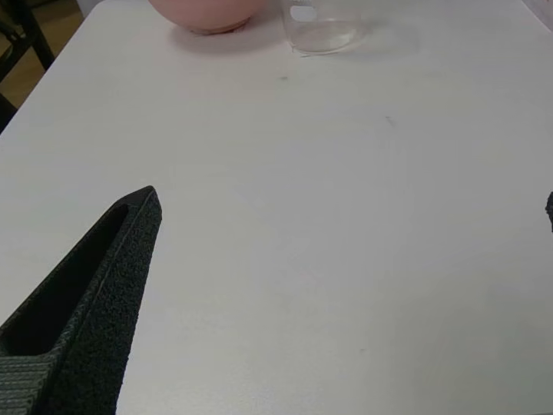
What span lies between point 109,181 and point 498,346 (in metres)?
0.278

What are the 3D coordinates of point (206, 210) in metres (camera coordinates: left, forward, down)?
(0.044, 0.325, 0.002)

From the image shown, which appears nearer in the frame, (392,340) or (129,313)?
(129,313)

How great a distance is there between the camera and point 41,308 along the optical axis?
0.279ft

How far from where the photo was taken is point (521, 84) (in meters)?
0.367

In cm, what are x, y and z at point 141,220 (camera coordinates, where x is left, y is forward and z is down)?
(2.9, 11.2, 0.3)

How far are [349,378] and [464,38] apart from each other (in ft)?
1.088

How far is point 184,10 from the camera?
488 mm

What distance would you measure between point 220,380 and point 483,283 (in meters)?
0.142

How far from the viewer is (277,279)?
27.6 cm

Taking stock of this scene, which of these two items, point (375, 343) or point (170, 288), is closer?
point (375, 343)

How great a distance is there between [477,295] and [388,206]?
80mm

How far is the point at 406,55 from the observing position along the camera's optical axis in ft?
1.383

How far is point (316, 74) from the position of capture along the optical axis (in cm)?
42.4

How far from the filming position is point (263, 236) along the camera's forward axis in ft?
0.987

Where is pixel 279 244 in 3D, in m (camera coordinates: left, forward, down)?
(-0.003, 0.294, 0.022)

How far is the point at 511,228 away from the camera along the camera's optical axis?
270mm

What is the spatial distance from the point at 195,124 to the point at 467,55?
0.767ft

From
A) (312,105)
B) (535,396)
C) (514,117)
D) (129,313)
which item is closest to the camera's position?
(129,313)

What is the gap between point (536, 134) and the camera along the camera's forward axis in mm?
323

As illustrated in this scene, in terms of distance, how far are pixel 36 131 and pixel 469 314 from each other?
0.371 m

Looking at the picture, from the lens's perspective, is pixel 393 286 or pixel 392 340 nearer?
pixel 392 340

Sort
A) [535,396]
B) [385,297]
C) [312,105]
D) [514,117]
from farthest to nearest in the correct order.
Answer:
[312,105] > [514,117] > [385,297] > [535,396]
